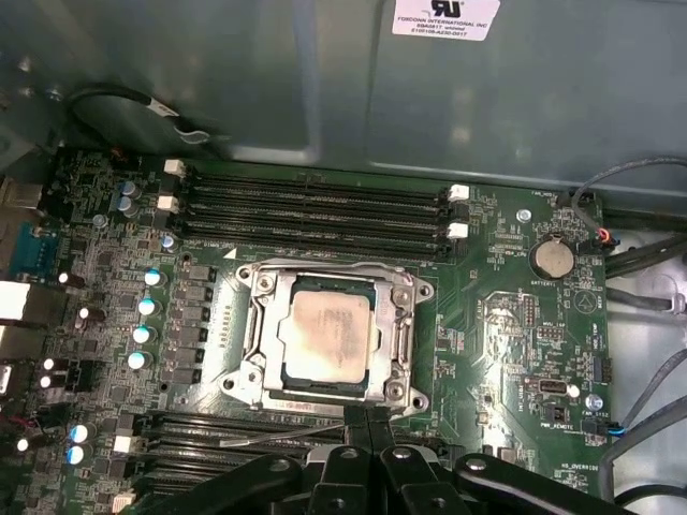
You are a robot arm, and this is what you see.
Operator: Can you estimate how far the spot at pixel (517, 85) is from the cpu cover near (269, 323) in inches? Roughly is fine. Use a full sentence.
Robot: As the crow flies, the cpu cover near (269, 323) to the spot at pixel (517, 85) is 6 inches.
Operator: Is the cpu cover near (269, 323) out past 20 inches from the camera? (Y/N)
Robot: N
Operator: In this picture, how far from the camera is the spot at pixel (188, 40) in inches? Roughly is fine. Use a full sentence.
Robot: The distance from the camera to the spot at pixel (188, 40) is 6 inches.
Operator: What's the distance from my viewpoint to the spot at pixel (126, 454) in inches? Roughly is fine. Use a full sentence.
Robot: Along the camera's viewing axis, the spot at pixel (126, 454) is 7 inches out.
Operator: How far back from the lens is the spot at pixel (310, 295) in inches? Roughly is fine. Use a full sentence.
Robot: The spot at pixel (310, 295) sits 8 inches from the camera.
